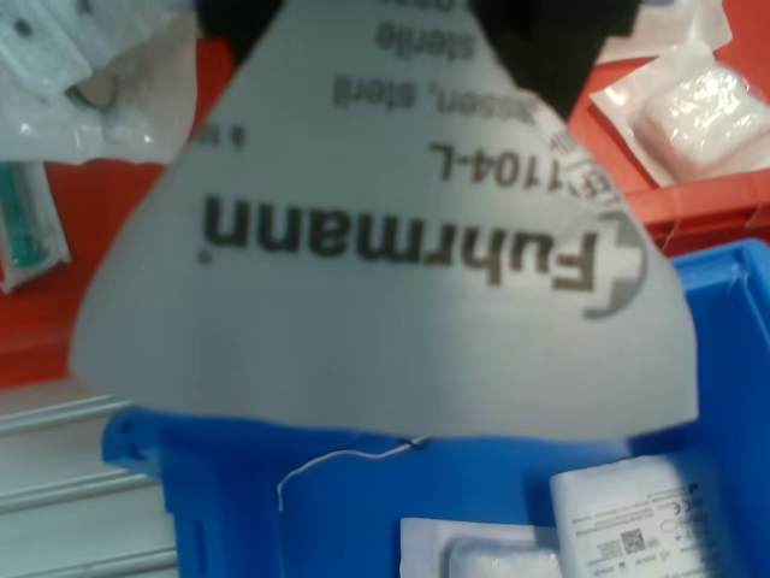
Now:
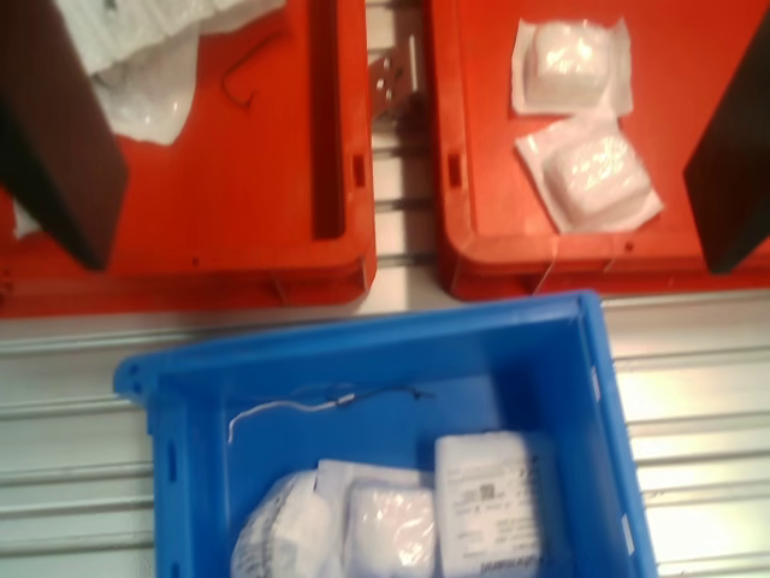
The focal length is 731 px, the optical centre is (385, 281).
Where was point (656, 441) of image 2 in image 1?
out of view
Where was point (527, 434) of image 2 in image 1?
[677, 456]
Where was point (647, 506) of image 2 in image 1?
out of view
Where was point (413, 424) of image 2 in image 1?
[515, 462]
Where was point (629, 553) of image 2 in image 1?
out of view
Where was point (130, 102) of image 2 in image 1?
[124, 121]
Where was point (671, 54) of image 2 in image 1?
out of view
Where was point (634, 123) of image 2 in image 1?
[735, 53]
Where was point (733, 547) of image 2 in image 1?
out of view
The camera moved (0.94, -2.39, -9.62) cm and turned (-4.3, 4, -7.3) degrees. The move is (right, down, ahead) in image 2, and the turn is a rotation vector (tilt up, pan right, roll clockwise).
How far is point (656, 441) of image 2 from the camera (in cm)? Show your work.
In image 1: out of view, so can't triangulate
Depth: about 44.7 cm
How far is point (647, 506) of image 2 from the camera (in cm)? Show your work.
In image 1: out of view, so can't triangulate
Depth: about 43.5 cm
